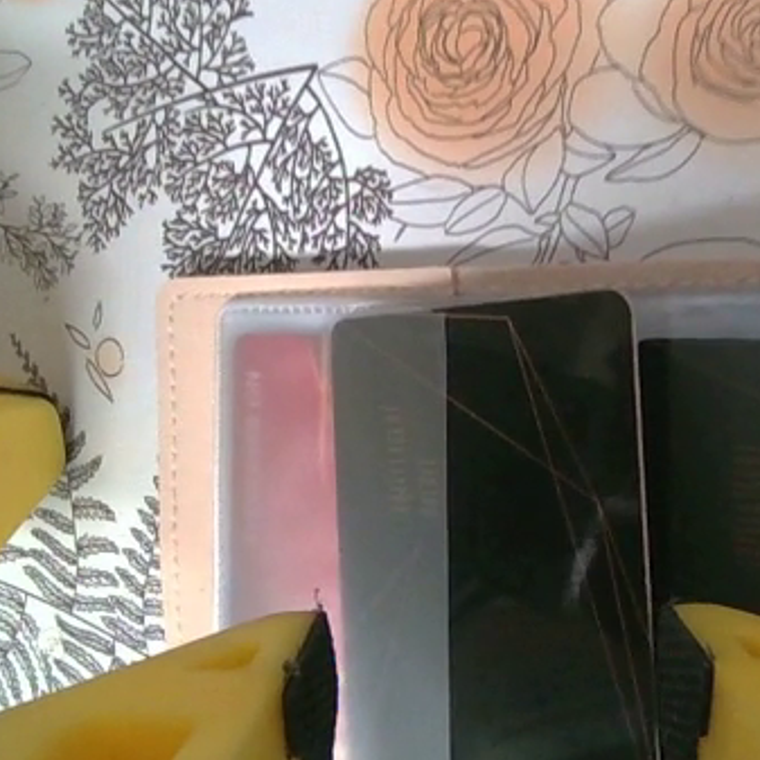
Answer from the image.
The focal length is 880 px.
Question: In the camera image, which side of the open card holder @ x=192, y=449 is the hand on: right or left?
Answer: right

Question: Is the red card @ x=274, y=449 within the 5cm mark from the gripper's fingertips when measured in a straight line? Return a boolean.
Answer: false

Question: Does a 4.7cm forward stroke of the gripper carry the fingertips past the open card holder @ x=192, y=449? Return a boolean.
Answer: false

